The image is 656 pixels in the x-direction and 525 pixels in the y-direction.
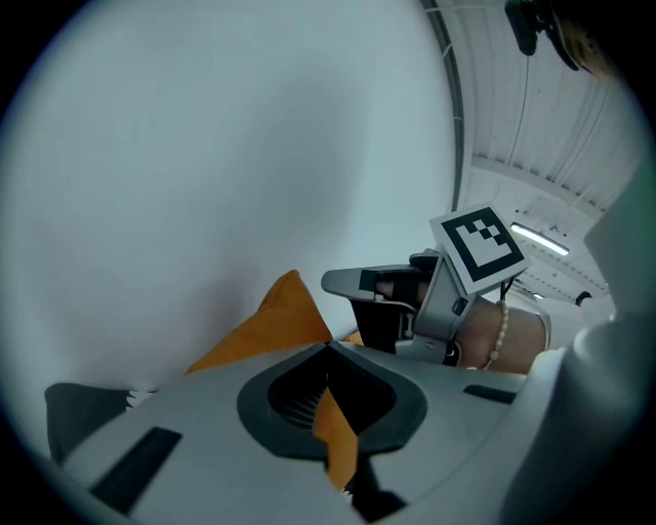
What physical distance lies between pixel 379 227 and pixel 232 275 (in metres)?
0.34

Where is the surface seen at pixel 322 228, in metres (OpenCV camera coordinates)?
(-0.010, -0.061, 0.260)

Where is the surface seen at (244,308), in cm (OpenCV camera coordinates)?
(-13.1, 6.9, 22.0)

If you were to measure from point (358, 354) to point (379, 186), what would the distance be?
35.2 cm

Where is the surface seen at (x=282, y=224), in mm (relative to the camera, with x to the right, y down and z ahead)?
(-65, -57, 212)

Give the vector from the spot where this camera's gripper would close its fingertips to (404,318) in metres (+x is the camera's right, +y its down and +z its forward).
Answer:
(0.070, 0.003, 0.035)

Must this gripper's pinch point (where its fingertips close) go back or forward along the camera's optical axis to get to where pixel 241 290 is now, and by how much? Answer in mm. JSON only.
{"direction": "forward", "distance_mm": 97}

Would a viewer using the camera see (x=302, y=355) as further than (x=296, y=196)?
No

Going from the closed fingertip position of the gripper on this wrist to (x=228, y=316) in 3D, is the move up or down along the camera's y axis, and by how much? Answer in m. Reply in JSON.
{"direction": "down", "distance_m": 0.027}

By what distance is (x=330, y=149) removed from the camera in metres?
0.21

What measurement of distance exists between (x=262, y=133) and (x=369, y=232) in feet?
0.96

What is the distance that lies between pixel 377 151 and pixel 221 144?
0.30 meters

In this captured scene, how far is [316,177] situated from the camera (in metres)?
0.22

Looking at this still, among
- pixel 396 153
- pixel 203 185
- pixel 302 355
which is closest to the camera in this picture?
pixel 302 355

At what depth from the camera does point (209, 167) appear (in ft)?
0.42

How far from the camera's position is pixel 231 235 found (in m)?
0.17

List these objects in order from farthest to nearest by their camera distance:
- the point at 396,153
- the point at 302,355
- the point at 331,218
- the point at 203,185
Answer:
1. the point at 396,153
2. the point at 331,218
3. the point at 203,185
4. the point at 302,355

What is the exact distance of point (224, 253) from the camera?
0.579ft

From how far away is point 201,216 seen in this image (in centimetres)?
14.4

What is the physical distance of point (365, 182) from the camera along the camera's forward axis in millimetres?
293

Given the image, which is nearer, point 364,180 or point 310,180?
point 310,180

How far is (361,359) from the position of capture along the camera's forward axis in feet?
0.26

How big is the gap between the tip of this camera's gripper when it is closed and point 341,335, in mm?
412

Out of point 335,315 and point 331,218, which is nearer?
point 331,218

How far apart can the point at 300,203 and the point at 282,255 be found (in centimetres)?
8.3

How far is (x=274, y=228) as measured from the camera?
0.21 meters

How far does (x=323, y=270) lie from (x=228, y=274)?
170 mm
